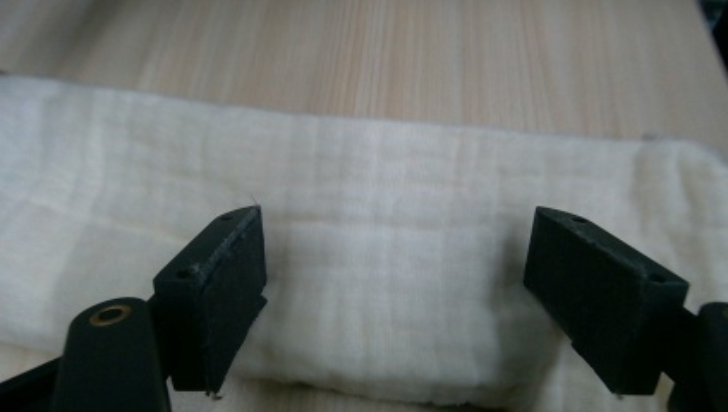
less depth (the cloth at <387, 198> vs the spot at pixel <588, 48>) ... cloth at <387, 198>
depth order the spot at pixel <256, 158> vs the spot at pixel <600, 320> - farther ... spot at pixel <256, 158>
distance to the spot at pixel <711, 191> minus distance to the spot at pixel <342, 390> (mm) ... 25
